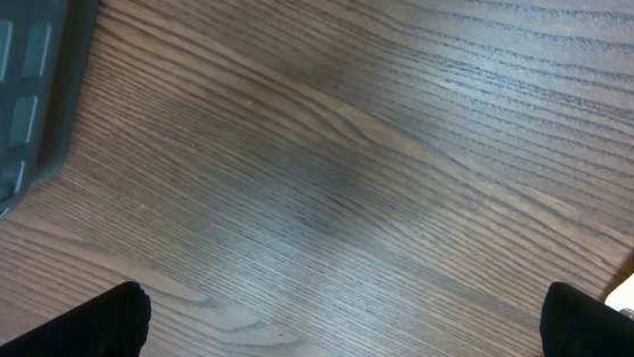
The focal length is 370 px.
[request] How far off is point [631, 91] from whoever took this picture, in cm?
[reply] 18.6 centimetres
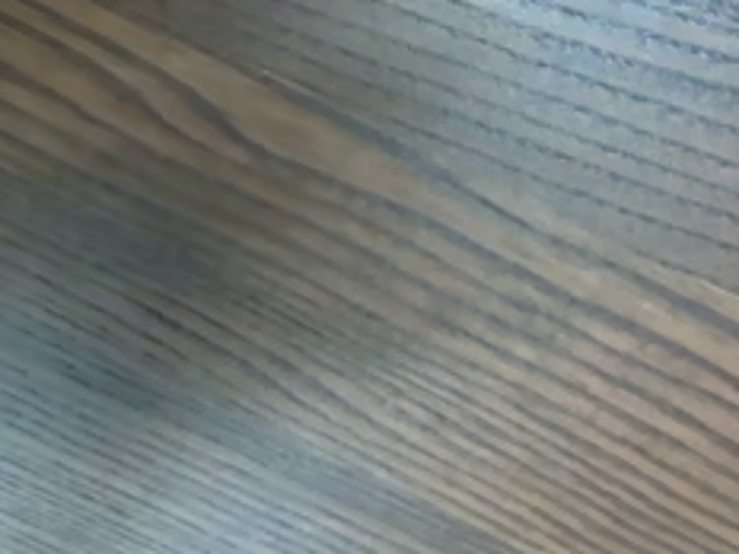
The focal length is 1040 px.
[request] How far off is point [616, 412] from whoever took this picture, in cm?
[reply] 24.4 centimetres
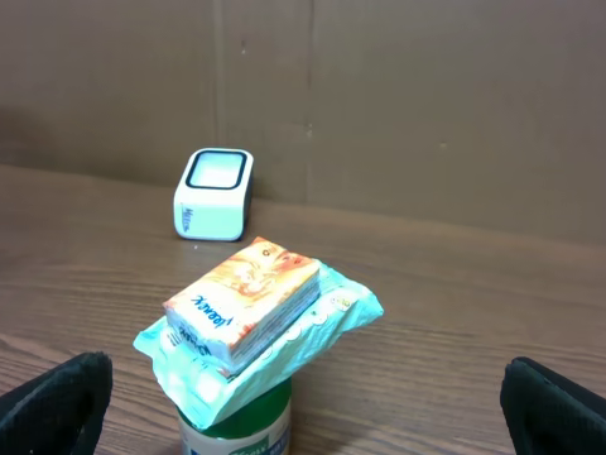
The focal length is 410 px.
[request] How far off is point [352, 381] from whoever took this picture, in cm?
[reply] 33.1 centimetres
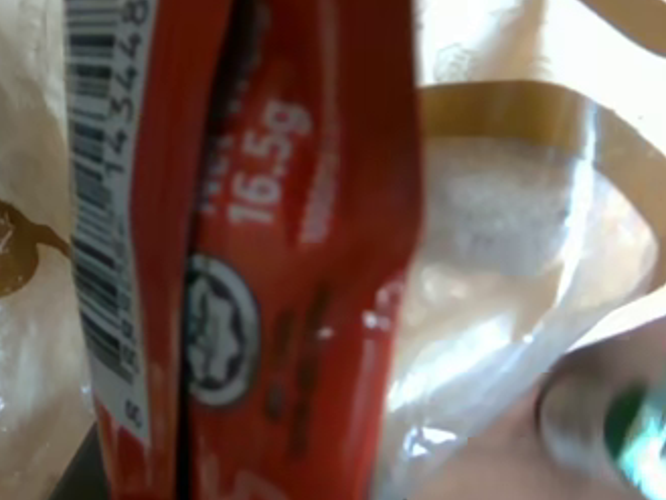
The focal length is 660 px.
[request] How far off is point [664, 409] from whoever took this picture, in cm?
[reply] 47.2 centimetres
